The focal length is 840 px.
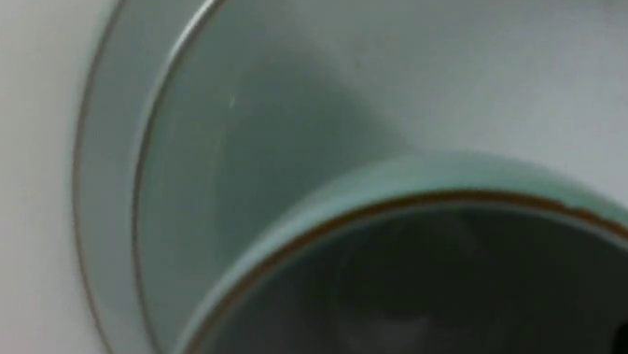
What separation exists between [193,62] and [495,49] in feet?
0.22

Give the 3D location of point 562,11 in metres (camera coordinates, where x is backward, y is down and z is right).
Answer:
(-0.181, -0.036, 0.054)

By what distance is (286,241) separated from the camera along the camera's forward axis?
0.19 meters

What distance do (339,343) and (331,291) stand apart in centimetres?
1.1

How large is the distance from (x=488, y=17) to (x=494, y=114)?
0.02 metres

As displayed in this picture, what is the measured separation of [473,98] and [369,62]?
0.081 feet

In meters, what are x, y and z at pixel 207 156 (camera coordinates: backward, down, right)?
(-0.202, -0.005, -0.025)

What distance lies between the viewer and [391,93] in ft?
0.61

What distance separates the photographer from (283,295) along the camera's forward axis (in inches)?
7.31

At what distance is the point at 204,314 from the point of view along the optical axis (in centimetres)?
19.2

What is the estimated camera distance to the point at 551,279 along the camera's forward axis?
178 millimetres

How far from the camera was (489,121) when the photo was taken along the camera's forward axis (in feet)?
0.61

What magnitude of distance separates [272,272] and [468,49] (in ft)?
0.21

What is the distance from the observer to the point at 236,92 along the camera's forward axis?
0.20 m

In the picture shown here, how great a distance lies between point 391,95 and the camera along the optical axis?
0.19m

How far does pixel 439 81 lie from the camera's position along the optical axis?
186 millimetres

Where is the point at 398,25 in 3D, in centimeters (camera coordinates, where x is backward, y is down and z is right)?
(-18.6, -3.3, 1.9)
